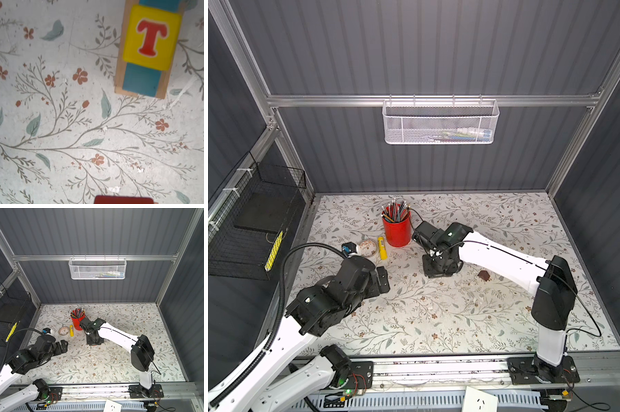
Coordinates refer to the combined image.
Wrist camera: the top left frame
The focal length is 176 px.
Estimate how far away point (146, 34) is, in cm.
10.1
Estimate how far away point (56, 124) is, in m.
0.214
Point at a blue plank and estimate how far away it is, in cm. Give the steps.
Pixel: (142, 81)
Opposite edges: (124, 76), (158, 84)
Size in pixels = √((158 − 124)² + (84 − 76)²) = 35 px
Actual size ≈ 2.9 cm
Depth = focal length × actual size / size in pixels = 176 × 2.9 / 35 = 14.6 cm
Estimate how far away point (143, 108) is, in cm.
19.9
